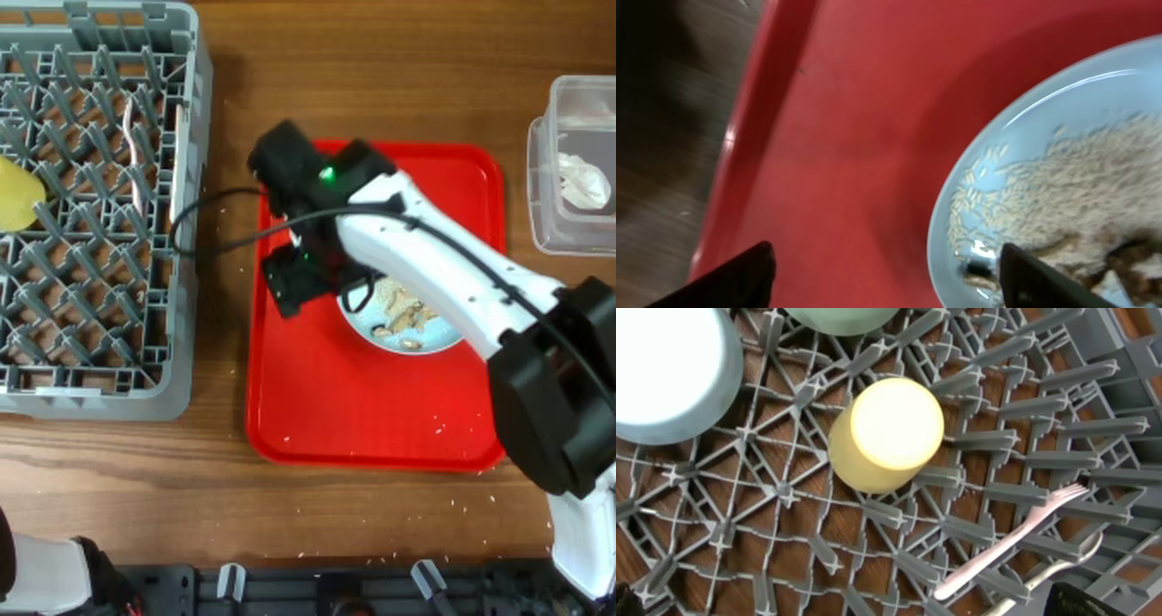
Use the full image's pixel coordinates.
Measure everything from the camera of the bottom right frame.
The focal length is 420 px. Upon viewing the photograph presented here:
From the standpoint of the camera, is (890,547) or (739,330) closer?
(739,330)

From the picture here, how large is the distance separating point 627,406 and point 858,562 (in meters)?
0.220

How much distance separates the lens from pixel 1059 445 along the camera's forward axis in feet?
1.417

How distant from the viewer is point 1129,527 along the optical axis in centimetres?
41.5

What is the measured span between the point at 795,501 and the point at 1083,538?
0.919 ft

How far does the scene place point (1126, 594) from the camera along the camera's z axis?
0.351 meters

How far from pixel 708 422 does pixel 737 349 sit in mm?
55

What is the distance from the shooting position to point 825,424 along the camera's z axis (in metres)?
0.353

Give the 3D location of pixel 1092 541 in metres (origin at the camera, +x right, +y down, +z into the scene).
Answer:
(0.193, 0.076, 0.425)

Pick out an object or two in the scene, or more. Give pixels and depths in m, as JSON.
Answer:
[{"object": "light blue bowl", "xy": [646, 351], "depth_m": 0.232}, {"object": "yellow cup", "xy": [884, 434], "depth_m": 0.254}]

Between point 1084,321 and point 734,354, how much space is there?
312 millimetres

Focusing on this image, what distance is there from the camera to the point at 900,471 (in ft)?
0.852

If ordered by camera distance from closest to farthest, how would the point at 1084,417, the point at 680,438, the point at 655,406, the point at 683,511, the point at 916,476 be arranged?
the point at 655,406
the point at 680,438
the point at 683,511
the point at 916,476
the point at 1084,417

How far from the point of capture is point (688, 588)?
32.6 centimetres

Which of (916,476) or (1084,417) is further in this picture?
(1084,417)

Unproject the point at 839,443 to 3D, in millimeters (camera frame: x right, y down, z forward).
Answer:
(-35, -13, 289)

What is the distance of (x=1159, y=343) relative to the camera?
36.1cm

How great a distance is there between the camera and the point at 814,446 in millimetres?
351
